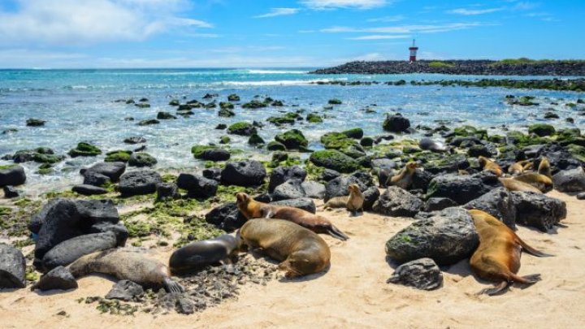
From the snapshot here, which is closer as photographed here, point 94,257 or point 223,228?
point 94,257

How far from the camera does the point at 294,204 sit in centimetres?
934

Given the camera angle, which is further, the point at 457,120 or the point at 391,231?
the point at 457,120

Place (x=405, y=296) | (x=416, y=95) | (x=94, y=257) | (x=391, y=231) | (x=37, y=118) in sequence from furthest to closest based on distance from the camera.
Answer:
1. (x=416, y=95)
2. (x=37, y=118)
3. (x=391, y=231)
4. (x=94, y=257)
5. (x=405, y=296)

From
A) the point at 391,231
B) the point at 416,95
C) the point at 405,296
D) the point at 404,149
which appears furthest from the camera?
the point at 416,95

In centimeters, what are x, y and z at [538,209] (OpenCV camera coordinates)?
(425, 77, 826)

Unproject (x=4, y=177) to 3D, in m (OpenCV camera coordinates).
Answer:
(-7.31, 0.33, 12.12)

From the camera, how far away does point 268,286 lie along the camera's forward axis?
6359 mm

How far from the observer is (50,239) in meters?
7.61

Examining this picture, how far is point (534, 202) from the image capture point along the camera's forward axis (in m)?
8.32

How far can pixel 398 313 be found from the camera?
5469 millimetres

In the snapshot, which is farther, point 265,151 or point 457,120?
point 457,120

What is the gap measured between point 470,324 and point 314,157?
1027 centimetres

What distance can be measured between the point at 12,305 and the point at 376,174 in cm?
968

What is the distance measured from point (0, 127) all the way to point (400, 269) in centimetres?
2351

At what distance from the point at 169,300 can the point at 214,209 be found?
3495 mm

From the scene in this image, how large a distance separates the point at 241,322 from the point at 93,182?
8.46m

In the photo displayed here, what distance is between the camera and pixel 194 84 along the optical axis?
6812cm

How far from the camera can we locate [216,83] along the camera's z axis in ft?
244

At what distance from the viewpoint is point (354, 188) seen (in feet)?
31.1

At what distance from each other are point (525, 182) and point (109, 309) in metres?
9.45

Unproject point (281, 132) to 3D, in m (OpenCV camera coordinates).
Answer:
(-0.53, -1.56, 22.91)

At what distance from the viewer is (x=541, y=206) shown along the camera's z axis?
8242mm
